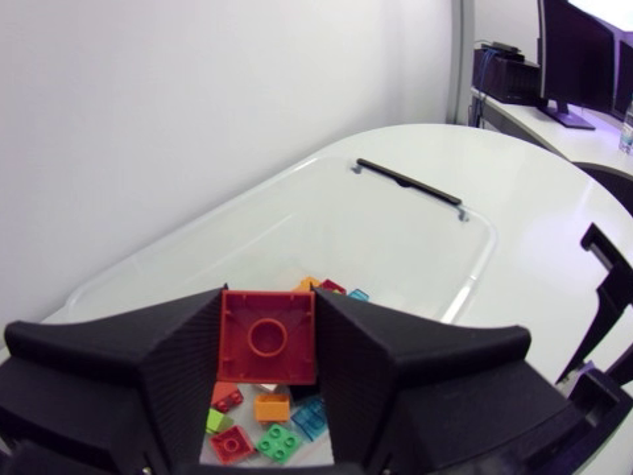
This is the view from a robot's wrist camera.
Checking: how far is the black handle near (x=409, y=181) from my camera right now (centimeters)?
24.1 cm.
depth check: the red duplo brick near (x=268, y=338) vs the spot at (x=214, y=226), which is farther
The spot at (x=214, y=226).
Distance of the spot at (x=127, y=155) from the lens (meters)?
0.365 m.
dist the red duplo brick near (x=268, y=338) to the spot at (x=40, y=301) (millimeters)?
482 mm.
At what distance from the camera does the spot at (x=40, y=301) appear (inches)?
12.7 in.
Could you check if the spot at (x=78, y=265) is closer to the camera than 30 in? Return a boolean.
True
